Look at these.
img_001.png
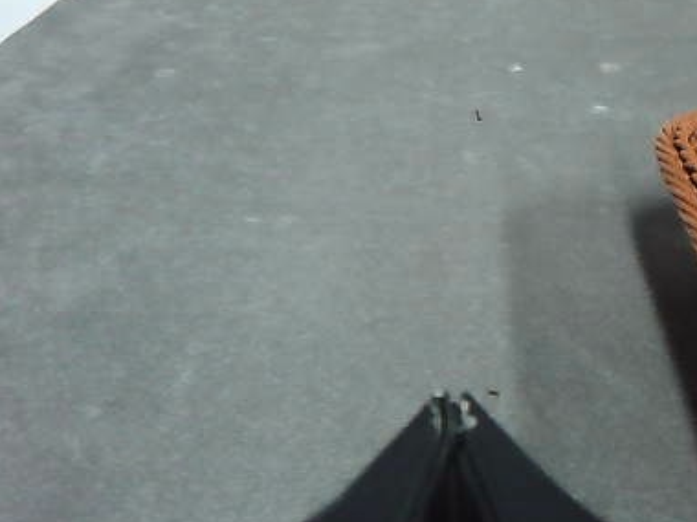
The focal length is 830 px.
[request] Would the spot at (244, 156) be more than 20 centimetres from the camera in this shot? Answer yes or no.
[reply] yes
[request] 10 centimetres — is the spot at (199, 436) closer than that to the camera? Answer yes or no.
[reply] no
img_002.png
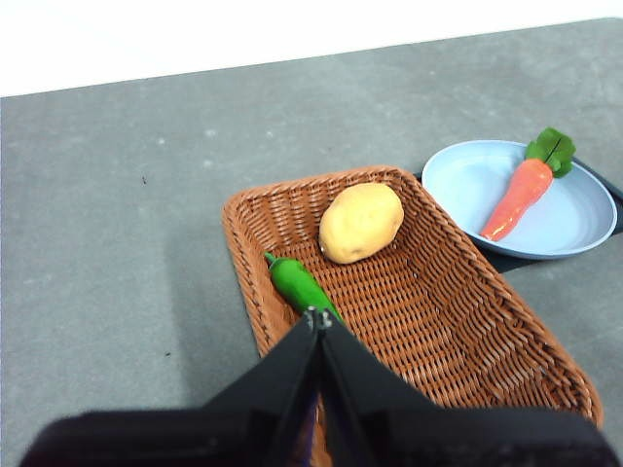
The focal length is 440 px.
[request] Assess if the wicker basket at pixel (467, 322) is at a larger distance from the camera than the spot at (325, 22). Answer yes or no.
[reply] no
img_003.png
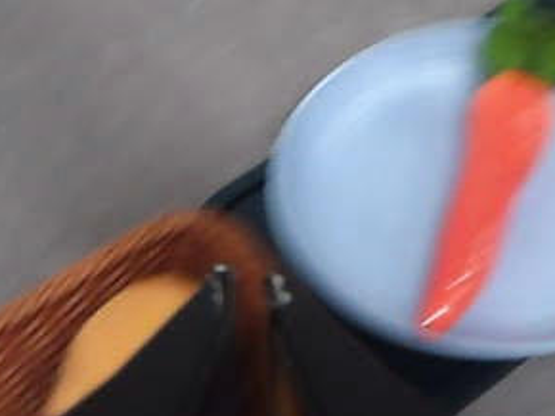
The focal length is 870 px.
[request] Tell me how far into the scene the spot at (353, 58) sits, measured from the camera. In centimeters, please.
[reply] Roughly 48.3 centimetres.
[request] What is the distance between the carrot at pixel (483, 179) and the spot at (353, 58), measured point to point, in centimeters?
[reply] Looks like 10.6 centimetres.
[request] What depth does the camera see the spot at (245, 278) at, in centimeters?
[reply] Estimated at 37.0 centimetres.
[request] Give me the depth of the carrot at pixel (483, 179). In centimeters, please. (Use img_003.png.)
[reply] Looks like 42.8 centimetres.
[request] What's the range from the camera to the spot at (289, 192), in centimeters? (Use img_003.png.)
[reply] The depth is 44.2 centimetres.
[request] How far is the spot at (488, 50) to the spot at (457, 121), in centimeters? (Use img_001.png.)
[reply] ~12.3 centimetres
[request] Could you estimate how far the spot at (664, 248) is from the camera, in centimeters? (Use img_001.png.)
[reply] Close to 37.4 centimetres.
